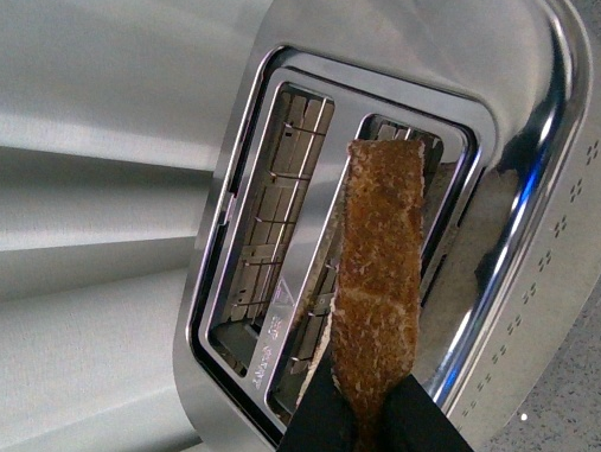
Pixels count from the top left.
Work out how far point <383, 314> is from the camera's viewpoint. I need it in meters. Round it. 0.08 meters
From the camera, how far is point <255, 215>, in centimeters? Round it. 23 centimeters
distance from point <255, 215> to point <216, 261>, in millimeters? 36 millimeters
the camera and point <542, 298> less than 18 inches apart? yes
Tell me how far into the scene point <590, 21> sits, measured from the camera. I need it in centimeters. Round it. 28 centimeters
